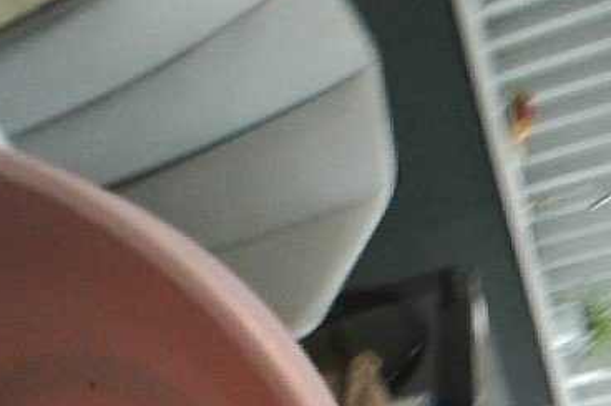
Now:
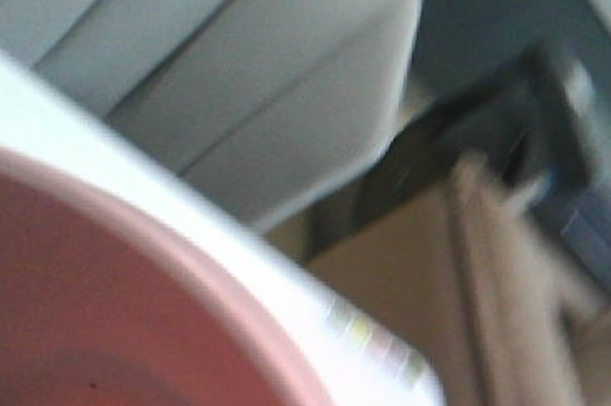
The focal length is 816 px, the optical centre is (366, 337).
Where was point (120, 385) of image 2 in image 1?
moved
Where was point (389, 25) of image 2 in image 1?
[353, 219]
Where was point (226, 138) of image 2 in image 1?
hidden
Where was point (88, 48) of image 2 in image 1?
[63, 139]
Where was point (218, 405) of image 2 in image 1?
moved
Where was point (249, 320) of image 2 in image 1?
moved
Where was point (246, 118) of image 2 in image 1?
hidden
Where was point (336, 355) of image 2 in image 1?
out of view
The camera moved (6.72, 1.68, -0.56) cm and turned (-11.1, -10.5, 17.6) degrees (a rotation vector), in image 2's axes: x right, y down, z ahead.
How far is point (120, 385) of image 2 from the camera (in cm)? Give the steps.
Same point in image 1: it moved, so can't triangulate
Estimated depth ≈ 15.4 cm
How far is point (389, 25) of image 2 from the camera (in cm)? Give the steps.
Same point in image 1: (353, 219)
Lens distortion: small
Without the rotation = (353, 219) rotated by (11.1, 10.5, -17.6) degrees = (442, 37)
Disparity in x = 442 - 389 = 53 px
Pixels from centre = 442 - 366 = 76 px
Depth = (focal length · move right - pixels from centre · move ahead) / disparity = (816 · 6.72 - 76 · (-0.56)) / 53 = (5483.52 - (-42.56)) / 53 = 5526.08 / 53 = 104.3 cm
